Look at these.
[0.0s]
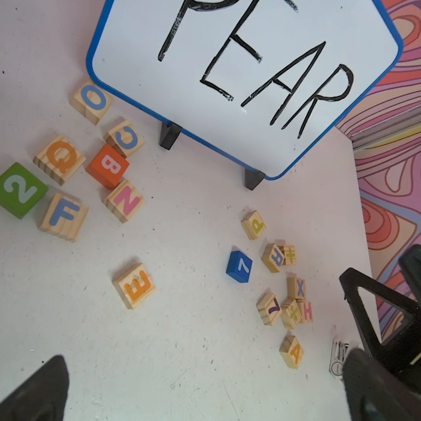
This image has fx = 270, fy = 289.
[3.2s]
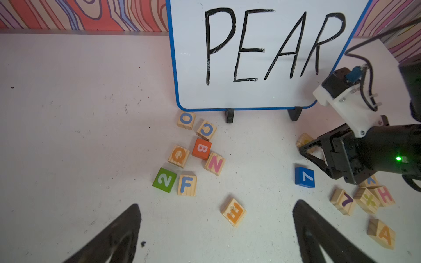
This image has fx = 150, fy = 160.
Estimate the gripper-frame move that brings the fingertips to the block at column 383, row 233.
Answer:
For the jaws to reach the block at column 383, row 233, they need to travel 0.293 meters right, 0.174 meters down and 0.086 meters forward.
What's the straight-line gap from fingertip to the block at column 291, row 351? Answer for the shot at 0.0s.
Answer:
The gap from the gripper tips to the block at column 291, row 351 is around 0.335 meters.
